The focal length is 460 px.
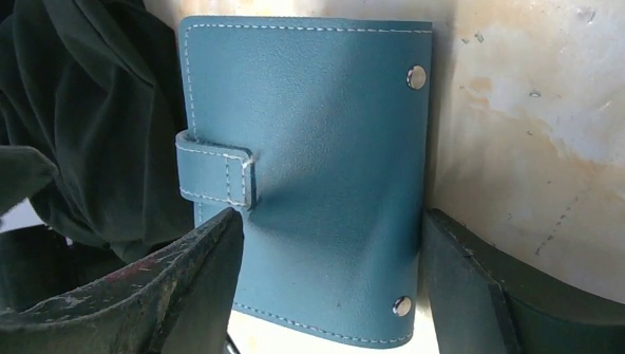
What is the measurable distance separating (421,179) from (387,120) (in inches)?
0.91

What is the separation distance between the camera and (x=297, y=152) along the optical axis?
14.3 centimetres

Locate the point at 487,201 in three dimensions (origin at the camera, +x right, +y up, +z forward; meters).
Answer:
(0.051, -0.007, 0.131)

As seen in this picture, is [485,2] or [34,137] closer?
[485,2]

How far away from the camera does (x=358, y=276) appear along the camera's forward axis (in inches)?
5.78

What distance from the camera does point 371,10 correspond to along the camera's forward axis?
151mm

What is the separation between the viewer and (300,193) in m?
0.15

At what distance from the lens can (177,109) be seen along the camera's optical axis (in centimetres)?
29.8

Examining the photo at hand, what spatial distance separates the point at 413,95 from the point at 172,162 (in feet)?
0.66

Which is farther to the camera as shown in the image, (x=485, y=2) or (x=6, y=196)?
(x=6, y=196)

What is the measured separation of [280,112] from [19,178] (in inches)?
4.07

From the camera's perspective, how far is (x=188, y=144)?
0.16 m

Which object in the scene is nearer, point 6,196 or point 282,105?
point 282,105

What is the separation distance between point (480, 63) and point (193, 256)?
0.292 feet

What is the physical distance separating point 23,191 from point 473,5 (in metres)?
0.17

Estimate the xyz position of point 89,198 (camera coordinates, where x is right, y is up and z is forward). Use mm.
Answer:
(-146, -13, 311)

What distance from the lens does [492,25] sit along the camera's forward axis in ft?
0.38

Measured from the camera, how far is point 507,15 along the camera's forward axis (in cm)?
11.1

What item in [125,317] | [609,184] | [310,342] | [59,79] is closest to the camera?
[125,317]

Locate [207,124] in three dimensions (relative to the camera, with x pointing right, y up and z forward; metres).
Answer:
(-0.036, 0.018, 0.158)

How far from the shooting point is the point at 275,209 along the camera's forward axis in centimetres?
15.4

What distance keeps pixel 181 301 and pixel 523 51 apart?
0.10m

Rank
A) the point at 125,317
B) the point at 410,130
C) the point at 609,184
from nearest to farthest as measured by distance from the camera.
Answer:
the point at 125,317 < the point at 609,184 < the point at 410,130
